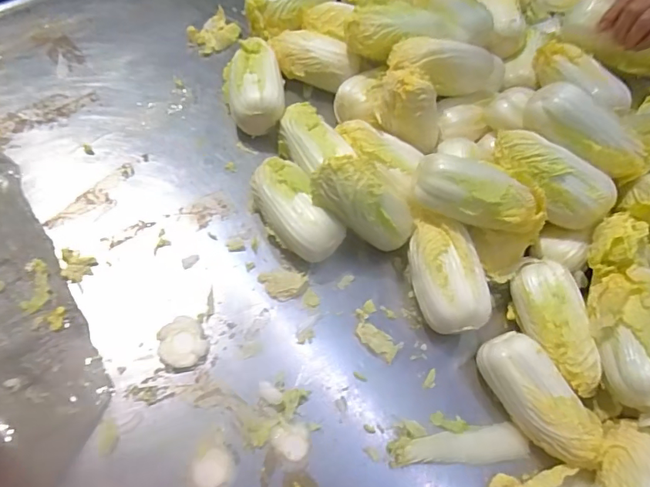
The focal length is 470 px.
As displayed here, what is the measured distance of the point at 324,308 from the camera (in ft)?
1.798

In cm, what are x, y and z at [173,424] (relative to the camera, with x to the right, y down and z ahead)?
(-15.2, 18.1, 45.6)

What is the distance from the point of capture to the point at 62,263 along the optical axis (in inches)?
19.81

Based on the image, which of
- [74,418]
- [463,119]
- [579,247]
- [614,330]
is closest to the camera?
[74,418]

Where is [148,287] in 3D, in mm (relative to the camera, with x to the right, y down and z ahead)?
(-201, 50, 515)

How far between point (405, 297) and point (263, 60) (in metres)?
0.355

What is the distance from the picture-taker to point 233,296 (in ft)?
1.744

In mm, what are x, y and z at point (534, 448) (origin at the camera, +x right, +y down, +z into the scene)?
(217, 214, 507)

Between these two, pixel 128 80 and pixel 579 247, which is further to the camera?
pixel 128 80

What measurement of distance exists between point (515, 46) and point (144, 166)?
55.4 centimetres

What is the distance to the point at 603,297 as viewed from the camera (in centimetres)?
51.5

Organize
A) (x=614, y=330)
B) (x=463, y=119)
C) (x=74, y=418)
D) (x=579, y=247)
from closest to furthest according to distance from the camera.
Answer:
(x=74, y=418) < (x=614, y=330) < (x=579, y=247) < (x=463, y=119)

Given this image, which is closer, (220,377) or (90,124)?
(220,377)

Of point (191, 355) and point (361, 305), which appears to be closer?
point (191, 355)

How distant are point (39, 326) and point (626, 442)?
0.596 metres

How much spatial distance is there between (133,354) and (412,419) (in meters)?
0.302

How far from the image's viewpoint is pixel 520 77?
2.324ft

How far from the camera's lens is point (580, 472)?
49.8cm

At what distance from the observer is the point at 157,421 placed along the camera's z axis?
45.5cm

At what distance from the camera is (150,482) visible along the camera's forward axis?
16.82 inches

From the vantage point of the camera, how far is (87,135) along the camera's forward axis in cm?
59.1

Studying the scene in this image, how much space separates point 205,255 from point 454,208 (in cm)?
28.8

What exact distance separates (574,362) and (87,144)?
0.618 meters
